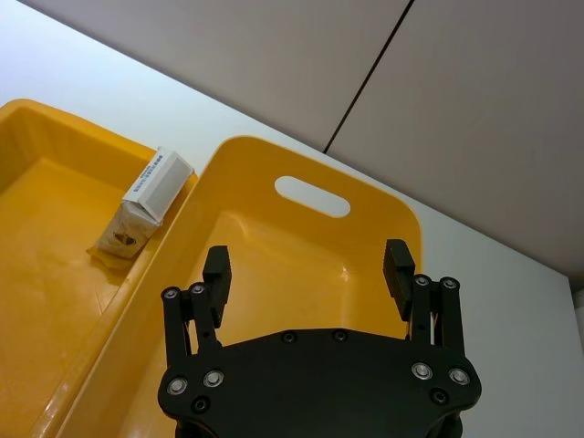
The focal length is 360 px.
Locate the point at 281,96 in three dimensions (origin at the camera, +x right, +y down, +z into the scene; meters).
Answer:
(-0.015, -0.153, 0.450)

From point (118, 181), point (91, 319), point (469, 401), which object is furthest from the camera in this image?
point (118, 181)

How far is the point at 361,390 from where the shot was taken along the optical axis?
0.10 meters

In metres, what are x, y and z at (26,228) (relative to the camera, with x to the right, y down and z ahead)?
(-0.237, 0.009, 0.315)

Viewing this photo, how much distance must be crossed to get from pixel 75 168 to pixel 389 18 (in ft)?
1.11

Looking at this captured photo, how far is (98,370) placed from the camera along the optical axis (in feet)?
0.62

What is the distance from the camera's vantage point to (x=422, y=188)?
0.50 m

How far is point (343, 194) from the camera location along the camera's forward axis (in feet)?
1.10

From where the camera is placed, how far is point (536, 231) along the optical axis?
49.5cm

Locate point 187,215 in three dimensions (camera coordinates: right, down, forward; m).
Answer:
(-0.084, -0.002, 0.283)

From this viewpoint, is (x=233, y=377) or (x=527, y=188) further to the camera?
(x=527, y=188)

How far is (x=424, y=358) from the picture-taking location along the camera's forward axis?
111 millimetres

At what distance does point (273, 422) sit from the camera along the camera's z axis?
95 mm

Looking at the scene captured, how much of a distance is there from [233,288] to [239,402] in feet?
0.84

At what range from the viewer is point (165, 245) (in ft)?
0.79

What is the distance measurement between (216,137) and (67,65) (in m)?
0.19

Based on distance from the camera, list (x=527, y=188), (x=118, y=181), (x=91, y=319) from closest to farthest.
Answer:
(x=91, y=319), (x=118, y=181), (x=527, y=188)

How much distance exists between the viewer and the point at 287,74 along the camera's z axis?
422 millimetres

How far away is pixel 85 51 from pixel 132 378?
1.295 feet

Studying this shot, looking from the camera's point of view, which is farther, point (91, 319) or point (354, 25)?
point (354, 25)

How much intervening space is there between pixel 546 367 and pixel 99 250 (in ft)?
1.76

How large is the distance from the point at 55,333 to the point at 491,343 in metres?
0.47

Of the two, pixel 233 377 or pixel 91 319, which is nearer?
pixel 233 377
